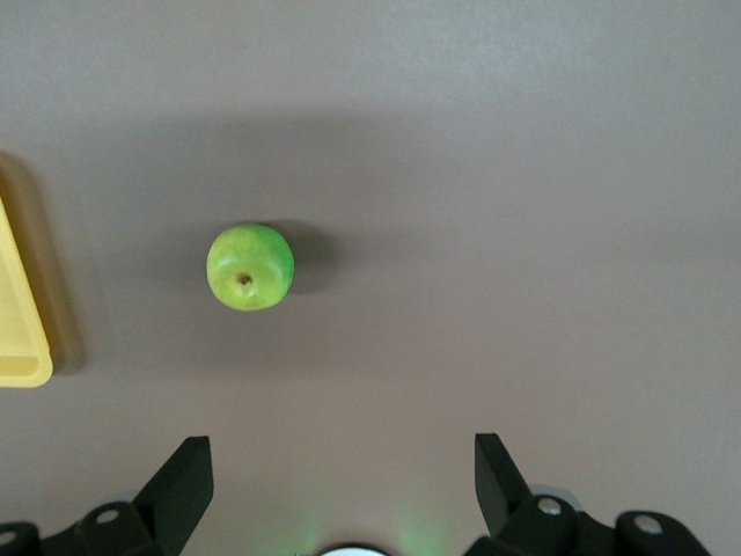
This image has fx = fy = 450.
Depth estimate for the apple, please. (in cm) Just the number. 40.2
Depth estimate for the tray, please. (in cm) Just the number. 51.9
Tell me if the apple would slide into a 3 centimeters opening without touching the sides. no
